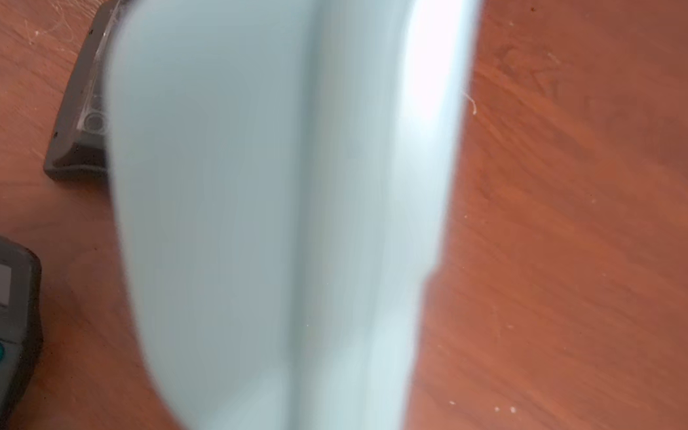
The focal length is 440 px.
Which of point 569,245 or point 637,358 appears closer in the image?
point 637,358

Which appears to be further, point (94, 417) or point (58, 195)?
point (58, 195)

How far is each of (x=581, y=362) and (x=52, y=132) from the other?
311mm

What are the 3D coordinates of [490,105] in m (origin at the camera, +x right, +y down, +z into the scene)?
(0.089, -0.062, 0.297)

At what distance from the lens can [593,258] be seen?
10.20 inches

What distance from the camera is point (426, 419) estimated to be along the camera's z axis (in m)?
0.210

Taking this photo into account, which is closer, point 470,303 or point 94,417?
point 94,417

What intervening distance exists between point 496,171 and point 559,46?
10.6 centimetres

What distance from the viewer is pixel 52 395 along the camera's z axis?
0.626 feet

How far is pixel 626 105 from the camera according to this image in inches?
12.16

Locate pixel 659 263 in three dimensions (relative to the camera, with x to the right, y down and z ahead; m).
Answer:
(0.171, 0.027, 0.262)

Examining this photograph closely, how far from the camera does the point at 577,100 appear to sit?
1.007ft

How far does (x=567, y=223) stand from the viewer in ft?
0.875

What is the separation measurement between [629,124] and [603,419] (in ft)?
0.564

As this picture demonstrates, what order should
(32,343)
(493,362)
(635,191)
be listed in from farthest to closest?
(635,191), (493,362), (32,343)

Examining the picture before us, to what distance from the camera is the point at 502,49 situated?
1.045 ft

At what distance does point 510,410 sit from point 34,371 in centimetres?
23.5

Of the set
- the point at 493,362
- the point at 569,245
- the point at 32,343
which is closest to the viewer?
the point at 32,343

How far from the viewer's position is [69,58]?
27.8cm

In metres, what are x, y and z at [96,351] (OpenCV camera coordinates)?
(-0.124, 0.064, 0.202)

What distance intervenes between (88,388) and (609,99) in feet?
1.125

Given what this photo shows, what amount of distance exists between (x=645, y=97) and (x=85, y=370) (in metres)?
0.363

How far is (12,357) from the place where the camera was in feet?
0.567
